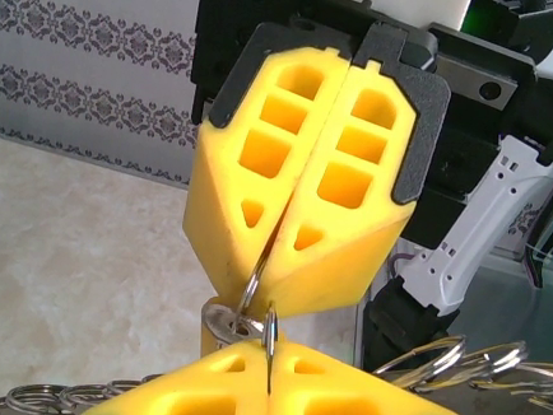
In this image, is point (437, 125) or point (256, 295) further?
point (437, 125)

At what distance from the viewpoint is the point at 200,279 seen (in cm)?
71.0

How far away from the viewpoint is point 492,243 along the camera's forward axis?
0.503 metres

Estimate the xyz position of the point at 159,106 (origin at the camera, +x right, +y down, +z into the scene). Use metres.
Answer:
(-0.201, -0.175, 0.856)

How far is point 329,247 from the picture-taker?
10.3 centimetres

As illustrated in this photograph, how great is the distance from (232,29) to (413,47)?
55 mm

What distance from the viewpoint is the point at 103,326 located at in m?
0.618

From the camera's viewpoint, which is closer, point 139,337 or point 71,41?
point 139,337

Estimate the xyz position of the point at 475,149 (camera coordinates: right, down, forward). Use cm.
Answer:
(6.3, -1.8, 15.8)

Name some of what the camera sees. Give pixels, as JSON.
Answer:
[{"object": "thin keyring", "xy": [251, 285]}]

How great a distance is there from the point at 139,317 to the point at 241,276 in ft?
1.894

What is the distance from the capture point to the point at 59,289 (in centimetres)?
64.6

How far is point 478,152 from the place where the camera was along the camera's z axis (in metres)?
0.158

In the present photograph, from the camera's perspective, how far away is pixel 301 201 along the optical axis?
0.107 meters

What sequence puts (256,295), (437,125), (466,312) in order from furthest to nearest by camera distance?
(466,312)
(437,125)
(256,295)

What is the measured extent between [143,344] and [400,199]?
0.560 metres

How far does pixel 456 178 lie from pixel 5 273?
0.643 m

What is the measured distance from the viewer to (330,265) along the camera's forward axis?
10.6cm
